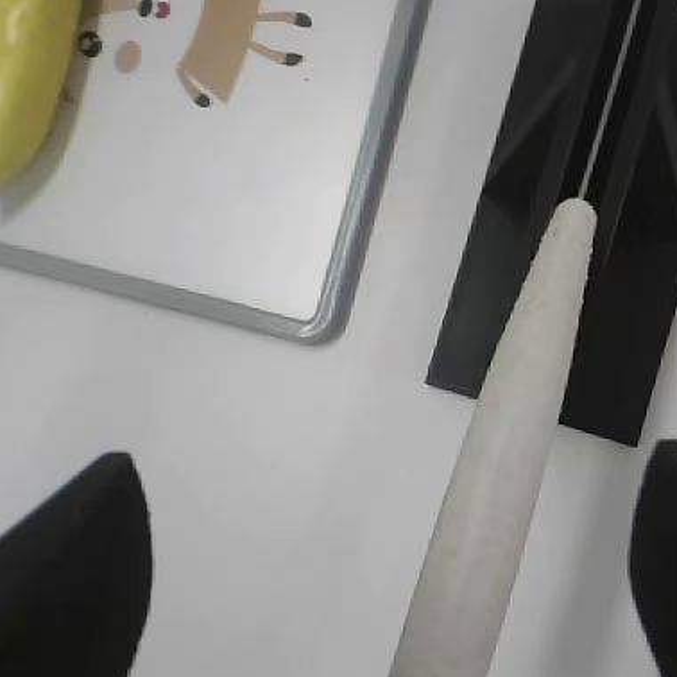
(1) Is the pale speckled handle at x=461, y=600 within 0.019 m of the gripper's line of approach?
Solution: No
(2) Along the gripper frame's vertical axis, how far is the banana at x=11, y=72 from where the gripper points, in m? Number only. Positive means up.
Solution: 0.027
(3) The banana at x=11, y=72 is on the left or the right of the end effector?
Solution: left
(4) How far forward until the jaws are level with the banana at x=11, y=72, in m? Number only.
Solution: 0.235
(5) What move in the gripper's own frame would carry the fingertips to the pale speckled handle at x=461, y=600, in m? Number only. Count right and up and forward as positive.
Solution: 0.013, -0.045, 0.035
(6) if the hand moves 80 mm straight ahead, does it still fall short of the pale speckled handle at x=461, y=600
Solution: No
